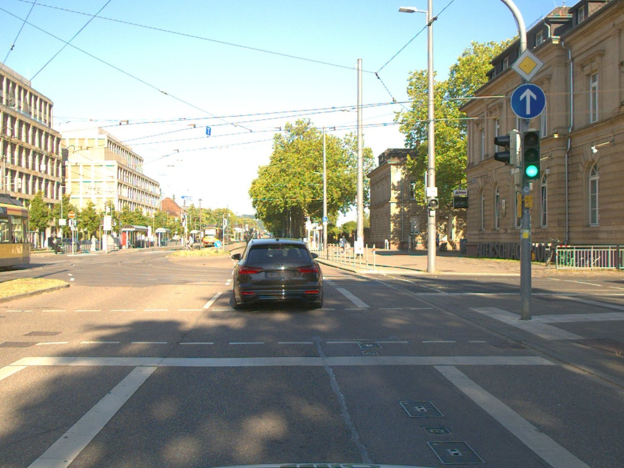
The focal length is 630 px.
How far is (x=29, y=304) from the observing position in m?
13.9

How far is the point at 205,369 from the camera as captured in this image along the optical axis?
7266 millimetres

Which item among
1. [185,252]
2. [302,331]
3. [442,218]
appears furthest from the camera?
[442,218]

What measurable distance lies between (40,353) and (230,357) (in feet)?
8.16

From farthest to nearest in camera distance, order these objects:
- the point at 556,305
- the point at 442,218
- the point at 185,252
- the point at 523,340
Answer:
the point at 442,218 → the point at 185,252 → the point at 556,305 → the point at 523,340

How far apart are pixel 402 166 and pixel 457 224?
914cm

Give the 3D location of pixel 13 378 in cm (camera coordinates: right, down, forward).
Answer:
(-317, 146, 662)

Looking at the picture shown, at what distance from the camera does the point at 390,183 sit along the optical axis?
2901 inches

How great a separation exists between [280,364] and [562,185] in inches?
1041

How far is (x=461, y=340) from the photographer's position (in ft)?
30.1

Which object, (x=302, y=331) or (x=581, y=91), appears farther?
(x=581, y=91)

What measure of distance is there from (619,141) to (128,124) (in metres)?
19.5

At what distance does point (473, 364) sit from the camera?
7537 mm

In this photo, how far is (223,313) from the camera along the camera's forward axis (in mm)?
12323

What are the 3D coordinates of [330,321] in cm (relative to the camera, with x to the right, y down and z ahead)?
(33, 147, 1121)

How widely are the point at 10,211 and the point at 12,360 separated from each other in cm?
2400

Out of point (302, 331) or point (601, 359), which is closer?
point (601, 359)

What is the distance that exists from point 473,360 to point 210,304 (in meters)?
7.50

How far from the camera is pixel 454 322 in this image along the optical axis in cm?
1102

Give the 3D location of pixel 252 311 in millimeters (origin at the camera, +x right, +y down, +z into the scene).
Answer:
(-1170, 1448, 12393)

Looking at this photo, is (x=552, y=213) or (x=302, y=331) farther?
(x=552, y=213)

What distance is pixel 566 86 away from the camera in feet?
101

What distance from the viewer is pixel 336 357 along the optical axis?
7867 mm
